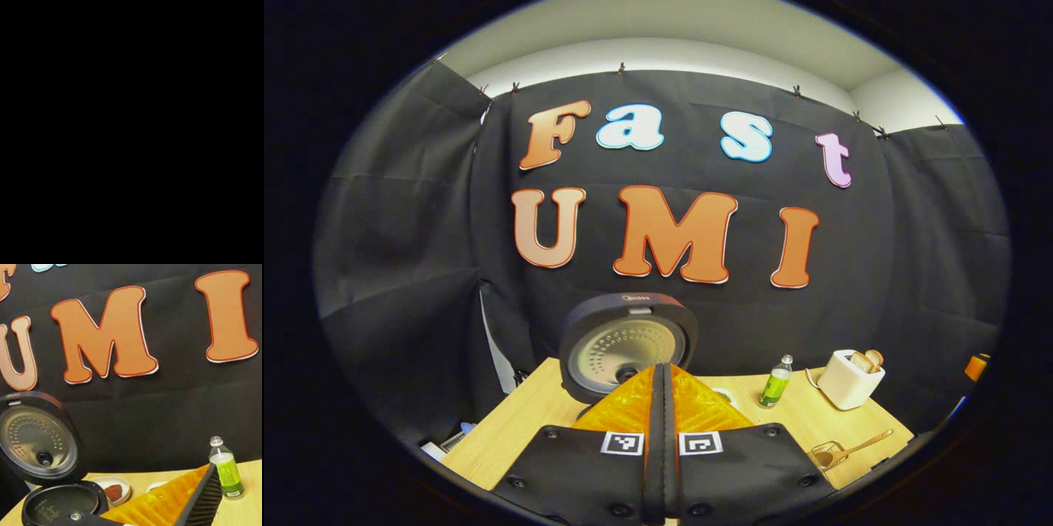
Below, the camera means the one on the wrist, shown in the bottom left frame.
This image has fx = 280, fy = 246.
In three-dimensional space, how far apart are the spot at pixel (140,283) and the green bottle @ (226,467)? 0.649 metres
Okay, the spot at pixel (250,326) versus the green bottle @ (226,467): which one's closer to the camera? The green bottle @ (226,467)
the depth at the spot at pixel (185,350)? 0.807 metres
